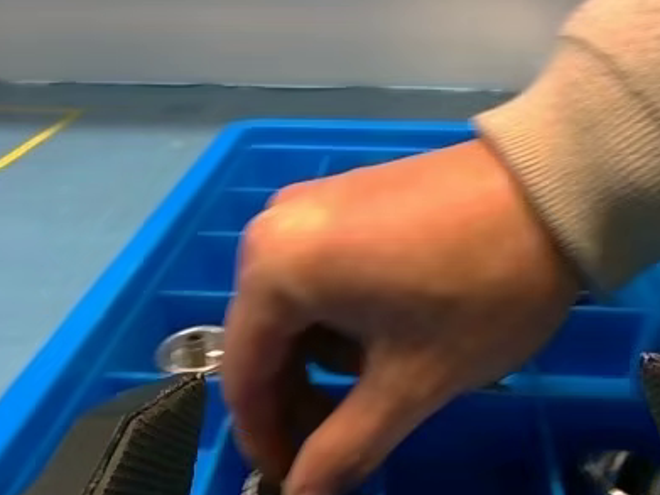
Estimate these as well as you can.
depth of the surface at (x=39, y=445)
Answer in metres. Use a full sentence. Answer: From the lens, the surface at (x=39, y=445) is about 0.181 metres away.
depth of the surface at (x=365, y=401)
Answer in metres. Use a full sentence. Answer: From the lens, the surface at (x=365, y=401) is about 0.173 metres away.
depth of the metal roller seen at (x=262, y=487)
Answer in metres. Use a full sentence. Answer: From the lens, the metal roller seen at (x=262, y=487) is about 0.201 metres away.
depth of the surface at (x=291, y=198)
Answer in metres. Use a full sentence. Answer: From the lens, the surface at (x=291, y=198) is about 0.184 metres away.
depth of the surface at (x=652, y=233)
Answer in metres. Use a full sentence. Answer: From the lens, the surface at (x=652, y=233) is about 0.152 metres away.
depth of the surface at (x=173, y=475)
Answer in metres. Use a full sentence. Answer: From the lens, the surface at (x=173, y=475) is about 0.088 metres away.
